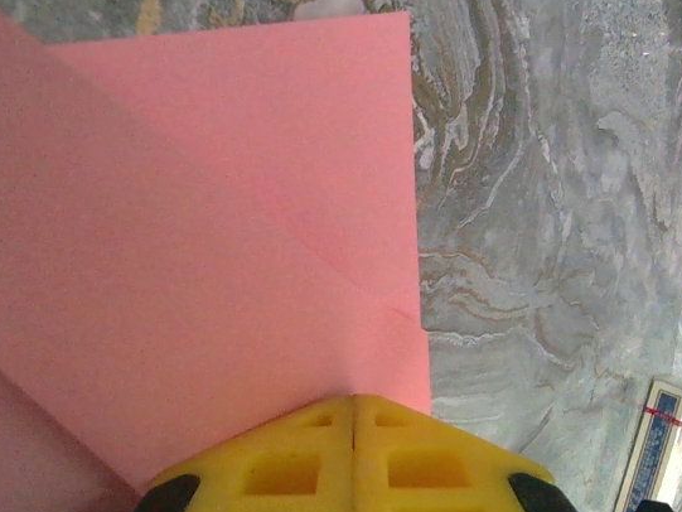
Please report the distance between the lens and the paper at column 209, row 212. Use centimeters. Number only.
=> 6.5
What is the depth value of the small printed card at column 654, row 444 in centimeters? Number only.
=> 27.8
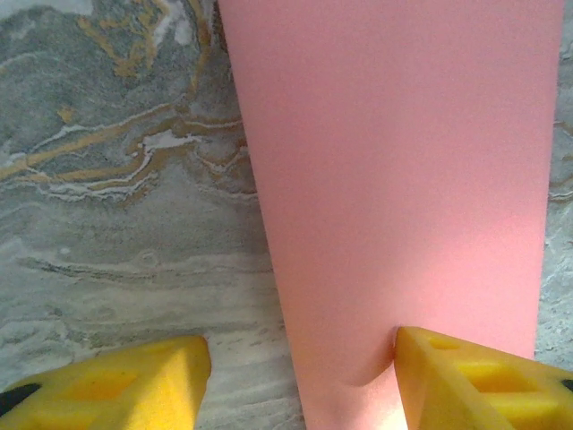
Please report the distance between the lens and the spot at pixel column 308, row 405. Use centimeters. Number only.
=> 10.4
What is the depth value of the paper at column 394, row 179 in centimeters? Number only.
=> 9.0
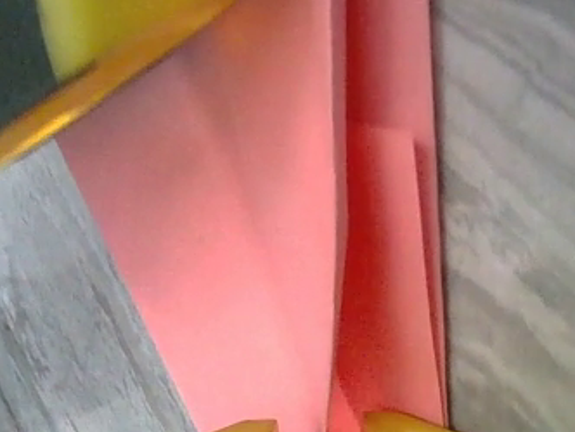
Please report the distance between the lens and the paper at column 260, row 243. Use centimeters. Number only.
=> 10.8
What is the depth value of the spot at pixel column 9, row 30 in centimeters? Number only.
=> 6.7
